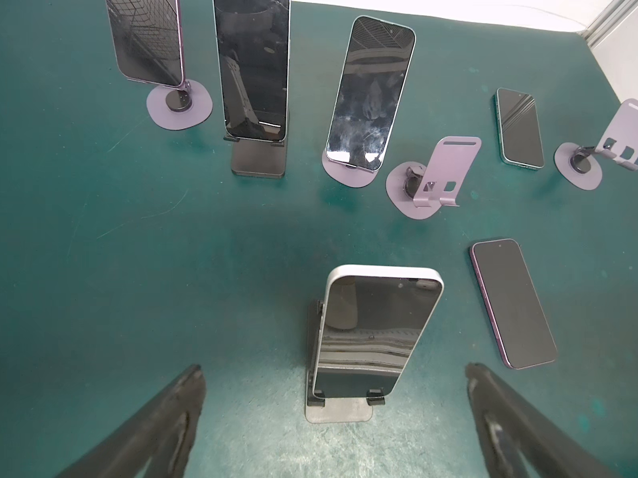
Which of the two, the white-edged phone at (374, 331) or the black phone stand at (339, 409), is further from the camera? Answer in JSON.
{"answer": "black phone stand"}
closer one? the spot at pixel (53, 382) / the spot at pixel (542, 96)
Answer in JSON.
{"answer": "spot at pixel (53, 382)"}
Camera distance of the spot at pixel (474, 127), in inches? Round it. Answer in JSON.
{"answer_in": 17}
